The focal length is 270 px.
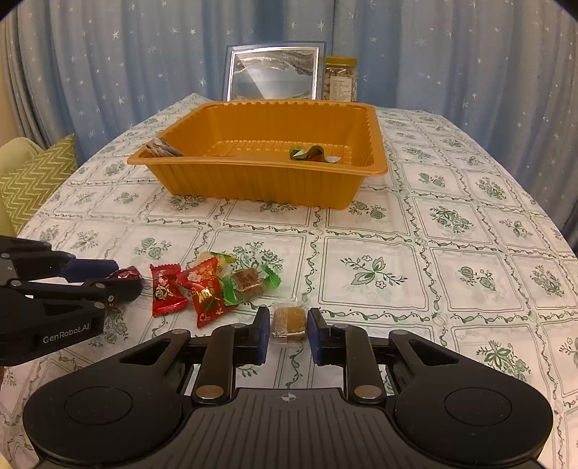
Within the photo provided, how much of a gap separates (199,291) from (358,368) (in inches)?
5.18

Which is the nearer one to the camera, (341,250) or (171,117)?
(341,250)

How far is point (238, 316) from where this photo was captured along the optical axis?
18.1 cm

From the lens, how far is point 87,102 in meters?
0.75

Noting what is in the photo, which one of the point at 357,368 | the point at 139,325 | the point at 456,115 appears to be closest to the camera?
the point at 357,368

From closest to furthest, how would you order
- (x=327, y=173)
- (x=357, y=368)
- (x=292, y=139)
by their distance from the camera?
(x=357, y=368) < (x=327, y=173) < (x=292, y=139)

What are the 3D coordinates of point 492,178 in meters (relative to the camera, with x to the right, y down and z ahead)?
(0.316, -0.112, 0.319)

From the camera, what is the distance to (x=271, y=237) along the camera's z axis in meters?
0.24

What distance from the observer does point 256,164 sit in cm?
22.1

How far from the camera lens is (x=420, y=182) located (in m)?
0.31

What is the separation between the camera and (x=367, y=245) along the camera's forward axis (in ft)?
0.75

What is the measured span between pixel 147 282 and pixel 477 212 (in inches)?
14.03

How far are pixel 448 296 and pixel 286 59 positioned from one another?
518 millimetres

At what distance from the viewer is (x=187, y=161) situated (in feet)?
0.76

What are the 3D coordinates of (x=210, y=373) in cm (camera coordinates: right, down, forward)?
(-2.0, 3.3, 6.4)

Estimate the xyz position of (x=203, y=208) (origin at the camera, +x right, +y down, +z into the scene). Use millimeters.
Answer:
(-91, -44, 278)

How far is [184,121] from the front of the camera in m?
0.33

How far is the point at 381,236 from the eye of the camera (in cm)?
23.7

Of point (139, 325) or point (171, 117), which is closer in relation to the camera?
point (139, 325)

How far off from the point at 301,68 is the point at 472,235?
44.4 centimetres

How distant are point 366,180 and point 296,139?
137 millimetres

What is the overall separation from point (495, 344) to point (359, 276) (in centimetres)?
12.3

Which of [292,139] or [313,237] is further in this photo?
[292,139]
